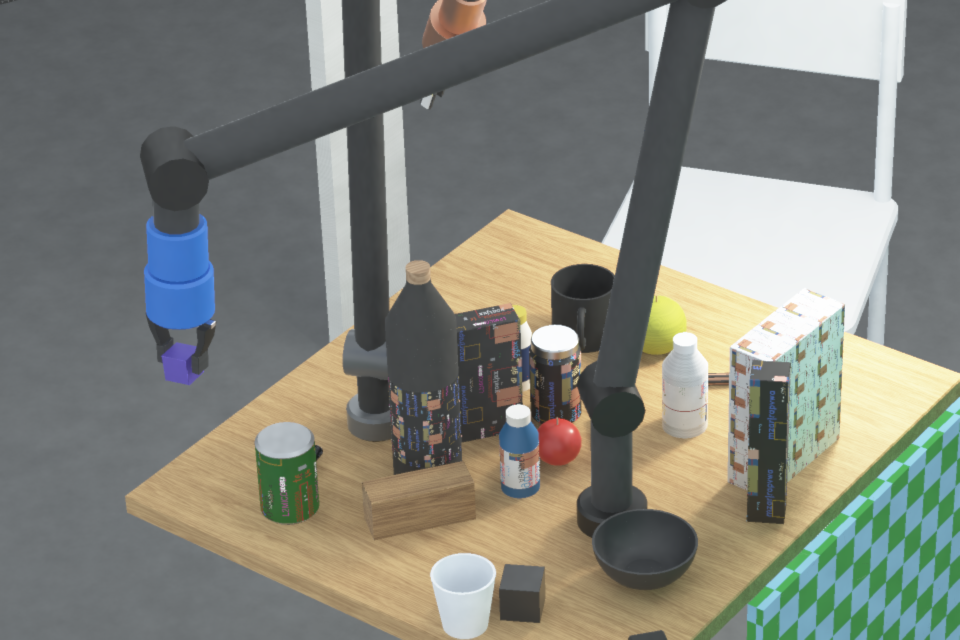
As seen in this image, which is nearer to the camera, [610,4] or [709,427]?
[610,4]

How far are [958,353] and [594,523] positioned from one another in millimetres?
1850

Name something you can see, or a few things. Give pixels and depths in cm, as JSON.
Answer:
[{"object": "block", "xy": [419, 500], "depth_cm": 379.8}, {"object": "box", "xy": [768, 441], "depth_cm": 374.5}]

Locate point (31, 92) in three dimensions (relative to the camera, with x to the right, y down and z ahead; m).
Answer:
(-0.923, -0.468, 6.359)

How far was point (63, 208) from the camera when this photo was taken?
5.979 meters

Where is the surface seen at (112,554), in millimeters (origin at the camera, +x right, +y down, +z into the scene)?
(-604, 385, 5077)

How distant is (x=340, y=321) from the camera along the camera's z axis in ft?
17.968

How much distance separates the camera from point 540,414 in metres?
3.986

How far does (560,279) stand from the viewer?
13.630 ft

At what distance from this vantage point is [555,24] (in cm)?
339.4

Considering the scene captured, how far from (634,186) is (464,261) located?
2.620ft

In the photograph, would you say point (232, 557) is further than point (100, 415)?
No

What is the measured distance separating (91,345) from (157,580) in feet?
2.313

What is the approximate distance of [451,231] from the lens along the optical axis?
586.6cm

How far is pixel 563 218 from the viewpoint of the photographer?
231.98 inches

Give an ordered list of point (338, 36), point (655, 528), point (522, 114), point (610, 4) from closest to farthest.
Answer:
point (610, 4) → point (655, 528) → point (338, 36) → point (522, 114)

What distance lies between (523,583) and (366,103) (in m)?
0.635

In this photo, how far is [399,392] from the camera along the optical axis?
3.815 m
